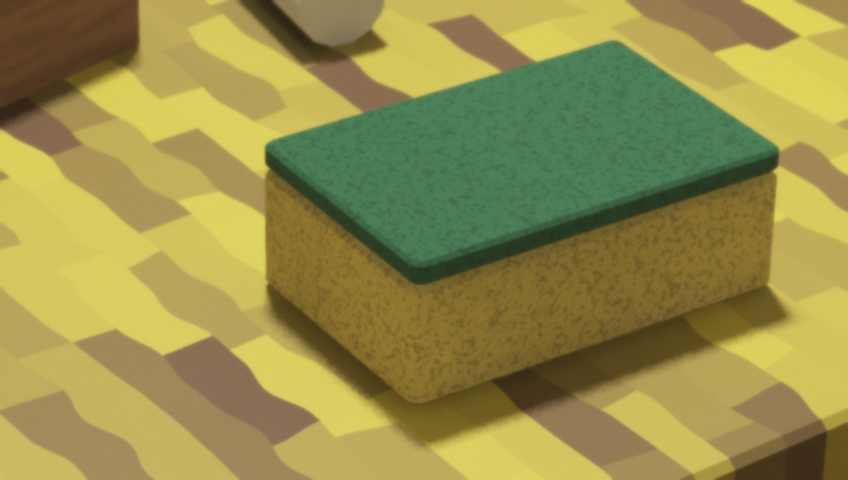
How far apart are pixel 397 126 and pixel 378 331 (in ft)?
0.180

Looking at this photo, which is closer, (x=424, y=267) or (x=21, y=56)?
(x=424, y=267)

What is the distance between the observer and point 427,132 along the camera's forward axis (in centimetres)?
79.3

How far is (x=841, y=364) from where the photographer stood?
0.782 m

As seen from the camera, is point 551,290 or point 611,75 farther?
point 611,75

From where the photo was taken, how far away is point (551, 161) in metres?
0.783

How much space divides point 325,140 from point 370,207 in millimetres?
32

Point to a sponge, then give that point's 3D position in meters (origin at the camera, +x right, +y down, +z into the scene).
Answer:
[517, 218], at (0.020, -0.005, 0.761)

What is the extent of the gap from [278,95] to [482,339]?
0.144 meters

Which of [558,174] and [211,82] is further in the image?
[211,82]

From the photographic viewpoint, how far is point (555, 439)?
29.68 inches

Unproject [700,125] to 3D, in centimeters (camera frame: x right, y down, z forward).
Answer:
(6.2, -2.6, 79.8)

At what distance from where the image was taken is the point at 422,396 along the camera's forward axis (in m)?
0.761

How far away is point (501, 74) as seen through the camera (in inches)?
32.20

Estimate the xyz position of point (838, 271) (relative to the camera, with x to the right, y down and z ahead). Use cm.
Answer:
(9.6, 0.7, 81.6)

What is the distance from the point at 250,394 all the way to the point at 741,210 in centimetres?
11.8

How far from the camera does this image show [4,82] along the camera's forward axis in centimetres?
87.5

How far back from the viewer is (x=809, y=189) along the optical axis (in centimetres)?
84.9
